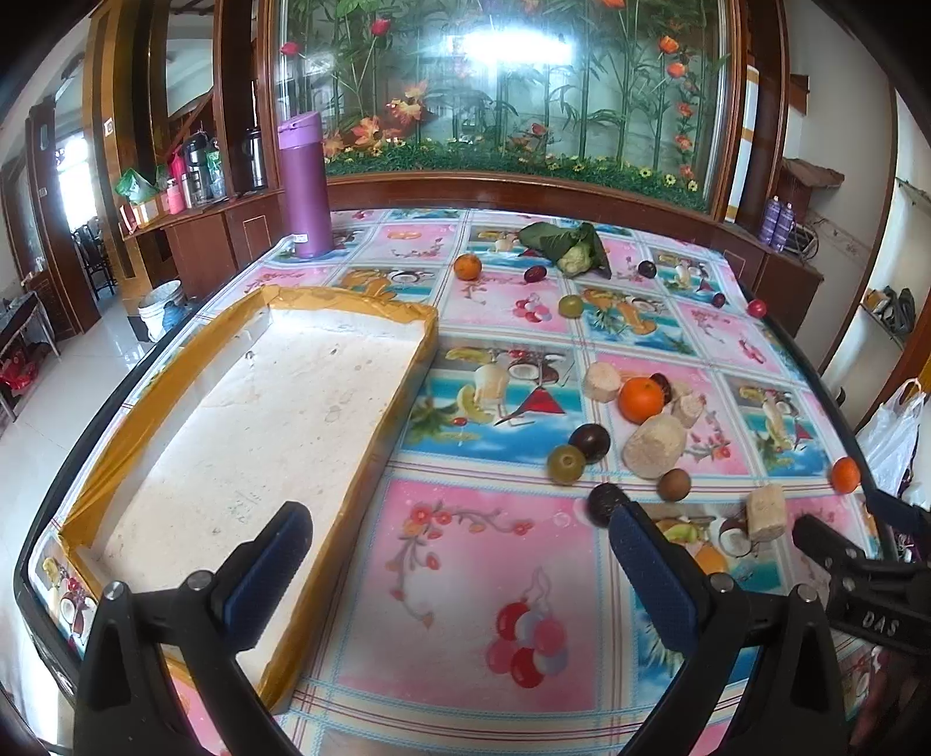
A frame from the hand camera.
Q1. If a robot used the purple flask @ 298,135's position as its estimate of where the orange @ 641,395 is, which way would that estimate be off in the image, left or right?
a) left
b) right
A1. a) left

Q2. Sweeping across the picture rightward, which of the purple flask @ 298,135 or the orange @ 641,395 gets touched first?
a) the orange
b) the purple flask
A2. b) the purple flask

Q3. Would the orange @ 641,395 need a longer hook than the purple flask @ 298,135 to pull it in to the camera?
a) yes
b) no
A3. b) no

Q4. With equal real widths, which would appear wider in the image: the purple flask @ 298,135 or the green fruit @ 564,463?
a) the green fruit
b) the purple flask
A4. a) the green fruit

